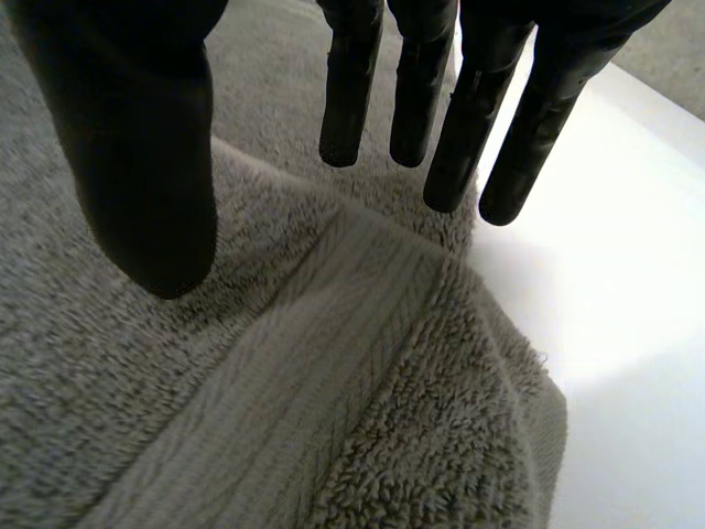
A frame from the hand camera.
Tell me how far into the scene point (653,111) sits, measured from the camera. I need it in centimetres.

Roughly 47.1 centimetres.

Can you tell how far point (611,106) is from the camera (centimetres)?

Somewhere near 46.0 centimetres.

Who's closer to the camera, point (637,42) or point (628,109)?

Point (628,109), it seems.

How far apart are point (637,42) and point (682,89) in real space, point to point (centimetres)?

Estimated: 8.4 centimetres.

Does point (658,51) lie beyond 30 centimetres of the camera? (yes/no)

Yes.

Find the depth of point (682,89). I need it in centimetres.

Point (682,89) sits about 50.5 centimetres away.

